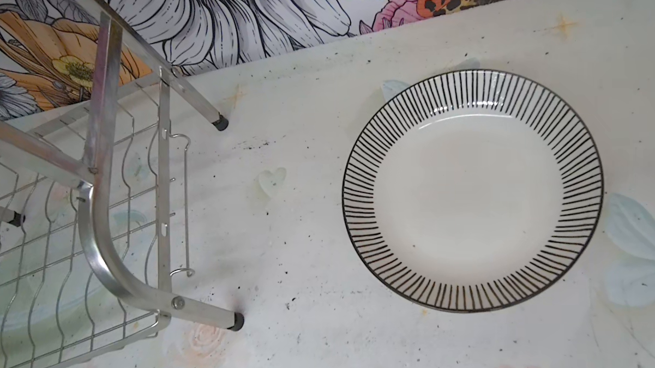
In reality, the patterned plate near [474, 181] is 8.0 inches wide.
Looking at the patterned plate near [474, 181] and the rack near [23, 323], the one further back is the rack.
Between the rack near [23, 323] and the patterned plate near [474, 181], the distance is 20.6 inches.
